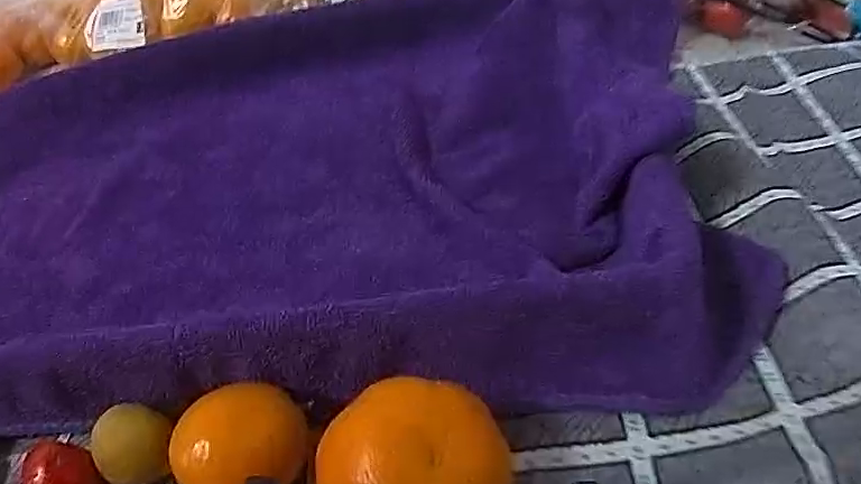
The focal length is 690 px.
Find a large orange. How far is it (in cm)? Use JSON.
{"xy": [415, 467], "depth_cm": 14.1}
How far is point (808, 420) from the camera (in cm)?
16.0
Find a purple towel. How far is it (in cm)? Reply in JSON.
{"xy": [440, 184], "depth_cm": 24.2}
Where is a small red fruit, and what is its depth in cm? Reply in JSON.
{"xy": [59, 477], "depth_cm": 17.0}
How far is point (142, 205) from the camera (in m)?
0.27
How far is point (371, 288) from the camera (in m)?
0.21
